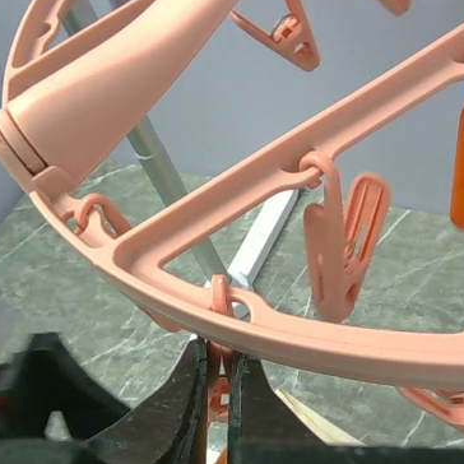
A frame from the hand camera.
Looking down the gripper's axis, the fingertips are behind the small pink clothespin at column 290, row 38 by 6.6 inches.
Measured against the claw, the small pink clothespin at column 290, row 38 lies right.
